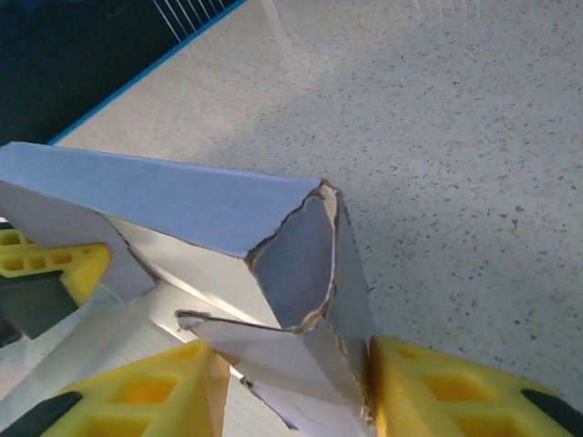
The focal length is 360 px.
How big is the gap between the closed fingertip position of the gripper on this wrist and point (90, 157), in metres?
0.106

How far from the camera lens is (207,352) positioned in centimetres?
7.9

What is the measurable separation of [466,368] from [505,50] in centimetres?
30.2

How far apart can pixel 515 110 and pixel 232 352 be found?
0.254 metres

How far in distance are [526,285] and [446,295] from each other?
0.037m

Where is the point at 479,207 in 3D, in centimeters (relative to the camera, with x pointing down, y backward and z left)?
(-0.9, -20.8, -10.9)

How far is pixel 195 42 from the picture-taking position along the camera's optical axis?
1.997 feet

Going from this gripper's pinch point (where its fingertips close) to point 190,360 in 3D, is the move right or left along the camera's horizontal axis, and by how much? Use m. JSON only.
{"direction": "left", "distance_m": 0.023}

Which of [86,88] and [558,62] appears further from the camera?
[86,88]

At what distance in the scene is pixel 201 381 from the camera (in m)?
0.068

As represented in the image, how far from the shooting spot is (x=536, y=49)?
0.885 feet

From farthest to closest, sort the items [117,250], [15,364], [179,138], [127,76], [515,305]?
[127,76], [179,138], [15,364], [117,250], [515,305]

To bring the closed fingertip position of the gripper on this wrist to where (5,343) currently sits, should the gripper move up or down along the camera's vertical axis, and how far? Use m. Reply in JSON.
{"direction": "down", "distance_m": 0.042}

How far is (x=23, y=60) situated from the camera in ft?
1.826

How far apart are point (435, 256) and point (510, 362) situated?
63mm

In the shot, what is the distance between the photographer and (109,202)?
9.9 centimetres

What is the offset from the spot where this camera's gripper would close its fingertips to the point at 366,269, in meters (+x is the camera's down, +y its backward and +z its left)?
(-0.007, -0.119, -0.042)

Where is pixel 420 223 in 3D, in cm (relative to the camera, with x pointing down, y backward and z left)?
(0.1, -21.6, -7.7)

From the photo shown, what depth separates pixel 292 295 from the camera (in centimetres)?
7.2

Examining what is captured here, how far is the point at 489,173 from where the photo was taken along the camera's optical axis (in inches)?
8.61

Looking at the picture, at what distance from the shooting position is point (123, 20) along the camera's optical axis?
606mm

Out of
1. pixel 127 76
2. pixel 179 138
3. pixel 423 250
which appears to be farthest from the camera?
pixel 127 76

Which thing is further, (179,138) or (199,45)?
(199,45)

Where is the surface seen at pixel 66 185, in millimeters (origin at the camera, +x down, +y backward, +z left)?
(-12, -119, 77)

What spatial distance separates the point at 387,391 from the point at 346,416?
21mm

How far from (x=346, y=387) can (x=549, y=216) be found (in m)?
0.172
